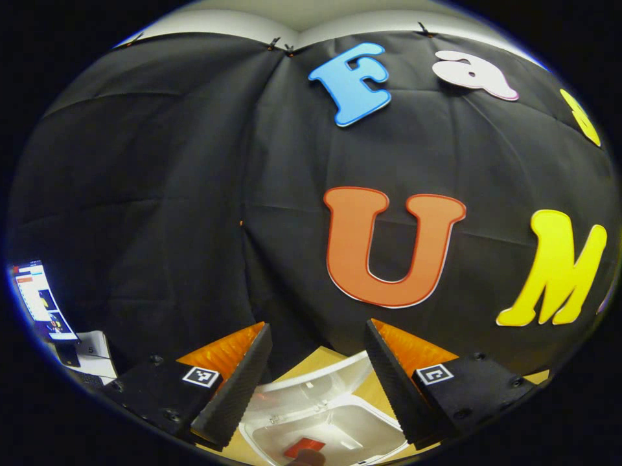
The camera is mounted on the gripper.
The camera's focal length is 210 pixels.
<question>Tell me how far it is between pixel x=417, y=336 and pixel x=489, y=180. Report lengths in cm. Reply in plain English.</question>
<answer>Taking depth into account, pixel x=417, y=336 and pixel x=489, y=180 are 42.6 cm apart.</answer>
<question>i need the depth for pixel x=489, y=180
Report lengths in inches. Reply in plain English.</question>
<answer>Measured from the camera, pixel x=489, y=180 is 11.6 in away.</answer>
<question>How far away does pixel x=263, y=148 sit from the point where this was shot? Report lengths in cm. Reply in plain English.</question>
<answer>In camera coordinates, pixel x=263, y=148 has a depth of 55.1 cm.</answer>
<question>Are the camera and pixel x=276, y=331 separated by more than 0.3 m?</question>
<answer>Yes.</answer>
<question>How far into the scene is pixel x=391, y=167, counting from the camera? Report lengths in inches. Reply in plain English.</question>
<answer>The depth of pixel x=391, y=167 is 16.2 in.</answer>
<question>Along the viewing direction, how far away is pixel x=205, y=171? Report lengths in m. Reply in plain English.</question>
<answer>The camera is separated from pixel x=205, y=171 by 0.503 m.</answer>
